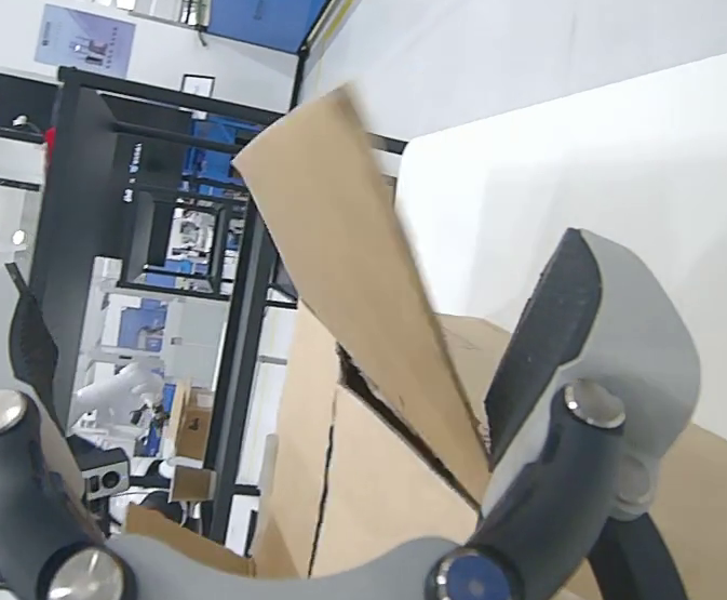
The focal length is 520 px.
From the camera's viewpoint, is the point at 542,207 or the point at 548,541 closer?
the point at 548,541

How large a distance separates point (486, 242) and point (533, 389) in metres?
0.395

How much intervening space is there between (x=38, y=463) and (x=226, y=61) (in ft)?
12.947

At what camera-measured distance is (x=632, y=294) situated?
86 millimetres

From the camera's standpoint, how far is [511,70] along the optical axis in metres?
1.602

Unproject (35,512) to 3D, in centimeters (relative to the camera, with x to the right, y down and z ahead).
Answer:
(-4.2, 2.8, 6.6)

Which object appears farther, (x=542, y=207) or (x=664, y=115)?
(x=542, y=207)

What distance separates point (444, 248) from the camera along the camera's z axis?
54.4 centimetres

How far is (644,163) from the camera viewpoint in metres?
0.300

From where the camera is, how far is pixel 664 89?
286mm

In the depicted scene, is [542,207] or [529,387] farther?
[542,207]

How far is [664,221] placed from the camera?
287 mm

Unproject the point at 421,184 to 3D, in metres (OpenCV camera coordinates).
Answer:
(0.066, -0.127, 0.617)

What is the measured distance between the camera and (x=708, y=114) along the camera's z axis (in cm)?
26.1

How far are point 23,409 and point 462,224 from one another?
1.532 ft

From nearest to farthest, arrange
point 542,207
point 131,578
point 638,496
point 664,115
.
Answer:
1. point 131,578
2. point 638,496
3. point 664,115
4. point 542,207

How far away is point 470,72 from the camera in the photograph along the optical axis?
1845 mm

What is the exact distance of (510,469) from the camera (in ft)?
0.262

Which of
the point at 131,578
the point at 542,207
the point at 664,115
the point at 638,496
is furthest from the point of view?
the point at 542,207

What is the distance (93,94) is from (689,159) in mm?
797

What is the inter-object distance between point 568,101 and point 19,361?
1.254 ft

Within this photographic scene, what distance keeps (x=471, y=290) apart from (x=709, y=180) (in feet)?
0.793

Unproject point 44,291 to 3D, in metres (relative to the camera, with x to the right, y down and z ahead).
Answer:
(-0.460, 0.000, 0.716)
